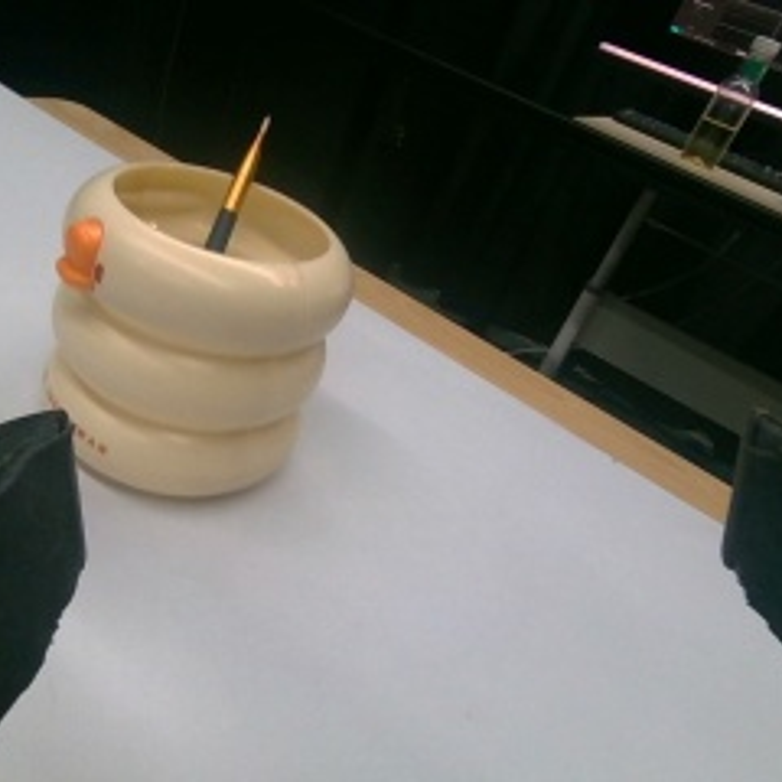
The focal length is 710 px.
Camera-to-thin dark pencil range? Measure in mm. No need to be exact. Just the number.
282
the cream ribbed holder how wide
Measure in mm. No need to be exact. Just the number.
96
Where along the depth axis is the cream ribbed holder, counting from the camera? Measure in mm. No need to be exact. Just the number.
222
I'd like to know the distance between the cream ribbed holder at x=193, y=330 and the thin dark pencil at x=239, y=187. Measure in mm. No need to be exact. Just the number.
87
